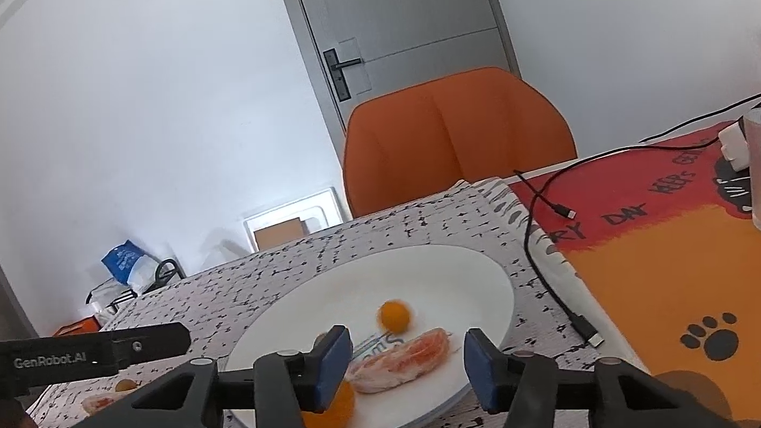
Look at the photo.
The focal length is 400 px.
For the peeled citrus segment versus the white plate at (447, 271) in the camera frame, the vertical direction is down.
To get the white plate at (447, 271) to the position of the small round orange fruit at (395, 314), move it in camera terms 4.0 centimeters to the left, 3.0 centimeters down and 2.0 centimeters back.
